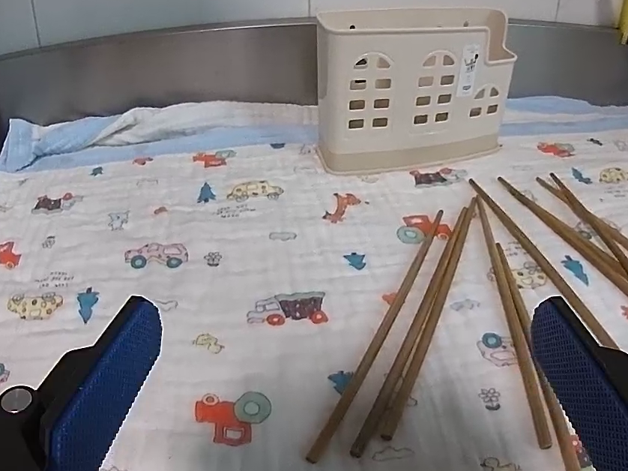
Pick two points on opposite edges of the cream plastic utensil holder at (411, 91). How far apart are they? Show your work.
Actual span ≈ 15.3 cm
Edges: (415, 9), (418, 164)
Apparent span = sqrt((418 - 415)^2 + (164 - 9)^2) = 155 px
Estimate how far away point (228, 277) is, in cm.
32.4
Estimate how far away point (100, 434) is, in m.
0.070
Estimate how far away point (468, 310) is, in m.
0.303
